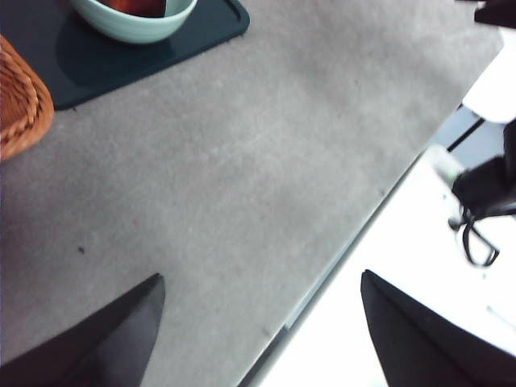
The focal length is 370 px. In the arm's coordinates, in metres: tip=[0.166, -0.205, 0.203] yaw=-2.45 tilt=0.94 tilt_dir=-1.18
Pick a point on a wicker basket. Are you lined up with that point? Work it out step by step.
Wicker basket: pixel (26, 100)
Spot straight below the gripper: (172, 349)
Gap right in the image ≈ -0.123 m
Gap up in the image ≈ 0.135 m
Image right, in the arm's axes = (cos(yaw), sin(yaw)) = (cos(-2.45), sin(-2.45)) = (-0.770, -0.638)
Image up, in the arm's axes = (-sin(yaw), cos(yaw)) = (0.638, -0.770)
Move = gap right · image right + gap up · image up = -0.123 · (-0.770, -0.638) + 0.135 · (0.638, -0.770) = (0.181, -0.025) m
New position = tip + move = (0.166, -0.205) + (0.181, -0.025) = (0.347, -0.230) m
Distance to move = √(0.181² + (-0.025)²) = 0.183 m
Lined up (within 0.02 m)? 0.183 ≥ 0.02, so no
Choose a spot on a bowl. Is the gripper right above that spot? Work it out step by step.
Bowl: pixel (124, 27)
Spot straight below the gripper: (172, 349)
Gap right in the image ≈ -0.080 m
Gap up in the image ≈ 0.240 m
Image right, in the arm's axes = (cos(yaw), sin(yaw)) = (cos(-2.45), sin(-2.45)) = (-0.770, -0.638)
Image up, in the arm's axes = (-sin(yaw), cos(yaw)) = (0.638, -0.770)
Move = gap right · image right + gap up · image up = -0.080 · (-0.770, -0.638) + 0.240 · (0.638, -0.770) = (0.215, -0.134) m
New position = tip + move = (0.166, -0.205) + (0.215, -0.134) = (0.381, -0.339) m
Distance to move = √(0.215² + (-0.134)²) = 0.253 m
Lined up (within 0.02 m)? 0.253 ≥ 0.02, so no
